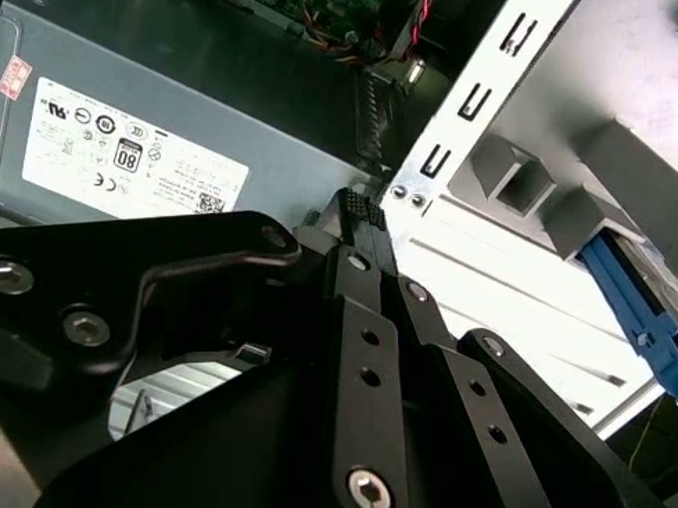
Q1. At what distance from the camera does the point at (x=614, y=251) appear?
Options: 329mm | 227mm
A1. 329mm

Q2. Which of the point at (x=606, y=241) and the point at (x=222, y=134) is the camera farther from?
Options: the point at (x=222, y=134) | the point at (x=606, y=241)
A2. the point at (x=606, y=241)

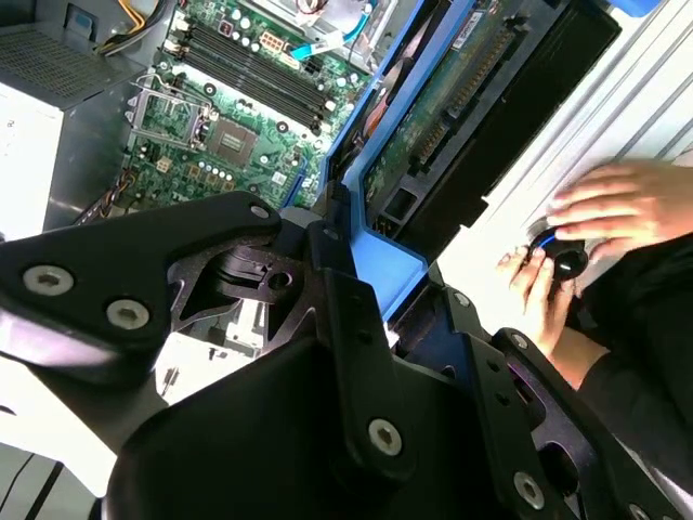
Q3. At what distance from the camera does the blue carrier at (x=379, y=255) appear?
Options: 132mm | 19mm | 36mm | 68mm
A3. 132mm

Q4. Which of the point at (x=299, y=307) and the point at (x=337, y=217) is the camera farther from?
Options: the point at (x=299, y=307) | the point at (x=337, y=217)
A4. the point at (x=337, y=217)

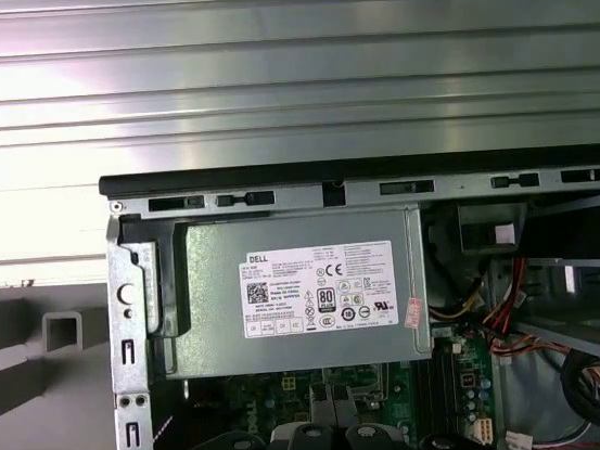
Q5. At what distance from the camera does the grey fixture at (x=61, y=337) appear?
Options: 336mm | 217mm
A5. 336mm

